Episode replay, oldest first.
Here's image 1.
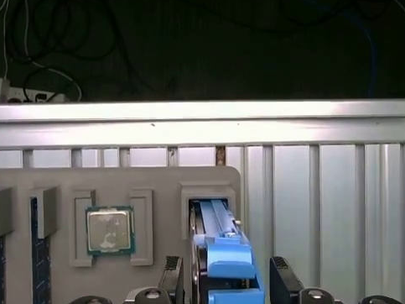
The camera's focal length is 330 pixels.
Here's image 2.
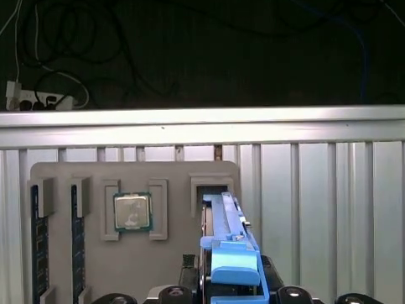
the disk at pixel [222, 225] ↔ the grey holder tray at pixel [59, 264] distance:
22.9 cm
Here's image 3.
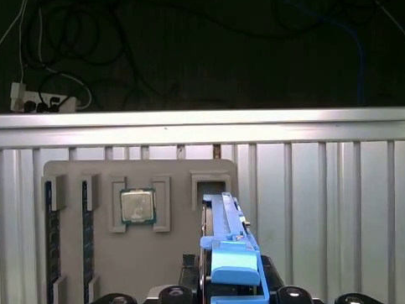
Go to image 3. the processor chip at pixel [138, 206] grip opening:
3.5 cm
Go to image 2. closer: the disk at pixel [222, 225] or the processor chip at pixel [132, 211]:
the disk
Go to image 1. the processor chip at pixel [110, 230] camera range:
25.5 cm
